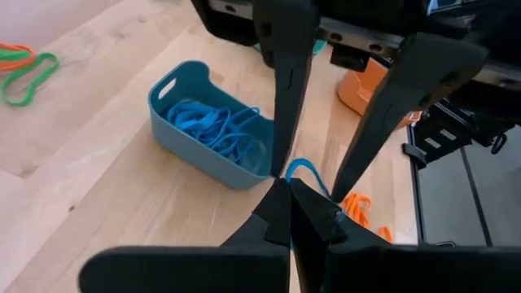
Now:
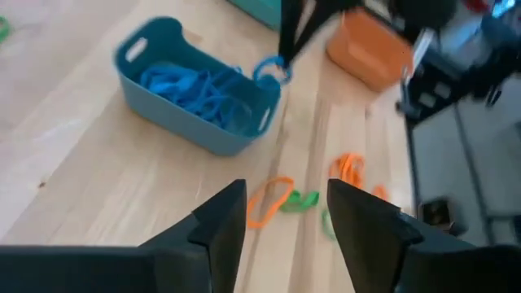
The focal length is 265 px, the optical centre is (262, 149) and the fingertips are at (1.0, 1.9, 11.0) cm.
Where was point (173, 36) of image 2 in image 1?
[201, 77]
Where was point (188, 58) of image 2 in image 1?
[212, 97]
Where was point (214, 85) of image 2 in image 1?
[233, 122]
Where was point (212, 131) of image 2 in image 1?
[228, 167]
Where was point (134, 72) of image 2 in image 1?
[163, 108]
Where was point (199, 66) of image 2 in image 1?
[220, 104]
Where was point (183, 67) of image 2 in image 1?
[206, 105]
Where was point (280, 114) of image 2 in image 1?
[292, 152]
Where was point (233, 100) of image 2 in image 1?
[249, 138]
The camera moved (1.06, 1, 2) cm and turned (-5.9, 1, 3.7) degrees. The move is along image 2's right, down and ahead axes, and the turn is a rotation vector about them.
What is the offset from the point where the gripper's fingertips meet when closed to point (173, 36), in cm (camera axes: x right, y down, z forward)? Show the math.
Same point in image 1: (201, 77)
Lens distortion: small
With the camera's turn undone = (201, 77) rotated by (5.9, -1, -3.7) degrees = (188, 51)
Shift in x = 188 − 173 = 15 px
Pixels from centre = 188 − 262 = -74 px
Depth = (focal length × move right − pixels from centre × move ahead) ÷ shift = (265 × 1.06 − (-74) × 2) ÷ 15 = (280.9 − (-148)) ÷ 15 = 428.9 ÷ 15 = 28.6 cm
Right of the camera = (x − centre x) × depth ÷ focal length = (173 − 262) × 28.6 ÷ 265 = -9.6 cm
Down from the camera = (y − centre y) × depth ÷ focal length = (36 − 149) × 28.6 ÷ 265 = -12.2 cm
From the fingertips = (right, down, depth) − fingertips = (-9.6, -12.2, 28.6) − (1.0, 1.9, 11.0) = (-10.6, -14.1, 17.6) cm
Between the fingers? no
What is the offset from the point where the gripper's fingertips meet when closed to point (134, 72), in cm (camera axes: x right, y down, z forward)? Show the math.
Same point in image 1: (163, 108)
Lens distortion: small
With the camera's turn undone = (163, 108) rotated by (5.9, -1, -3.7) degrees = (152, 86)
Shift in x = 152 − 134 = 18 px
Pixels from centre = 152 − 262 = -110 px
Depth = (focal length × move right − pixels from centre × move ahead) ÷ shift = (265 × 1.06 − (-110) × 2) ÷ 18 = (280.9 − (-220)) ÷ 18 = 500.9 ÷ 18 = 27.8 cm
Right of the camera ≈ -13.6 cm
Down from the camera ≈ -8.2 cm
From the fingertips = (right, down, depth) − fingertips = (-13.6, -8.2, 27.8) − (1.0, 1.9, 11.0) = (-14.6, -10.1, 16.8) cm
Between the fingers? no
